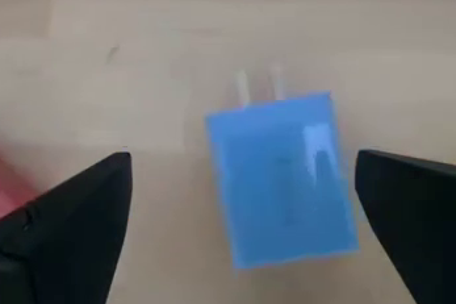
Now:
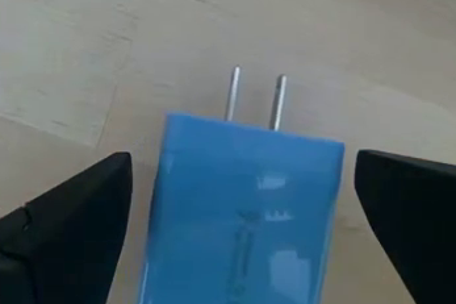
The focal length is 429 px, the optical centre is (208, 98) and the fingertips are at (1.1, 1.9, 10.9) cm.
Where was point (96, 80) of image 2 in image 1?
[169, 106]
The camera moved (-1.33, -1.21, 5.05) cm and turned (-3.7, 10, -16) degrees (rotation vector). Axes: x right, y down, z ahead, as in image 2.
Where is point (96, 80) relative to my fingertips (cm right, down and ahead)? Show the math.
In image 1: (169, 106)
Lens distortion: small
Without the rotation = (169, 106) rotated by (3.7, -10, 16) degrees = (96, 56)
Parallax in y = 56 − 80 = -24 px
Pixels from centre = 56 − 98 = -42 px
Depth = (focal length × move down − pixels from centre × move ahead) ÷ parallax = (429 × (-1.21) − (-42) × 5.05) ÷ (-24) = (-519.09 − (-212.1)) ÷ (-24) = -306.99 ÷ (-24) = 12.8 cm
Right of the camera = (x − centre x) × depth ÷ focal length = (96 − 208) × 12.8 ÷ 429 = -3.3 cm
Down from the camera = (y − centre y) × depth ÷ focal length = (80 − 98) × 12.8 ÷ 429 = -0.5 cm
Offset = (right, down, depth) − fingertips = (-3.3, -0.5, 12.8) − (1.1, 1.9, 10.9) = (-4.4, -2.4, 1.9) cm
Between the fingers? no
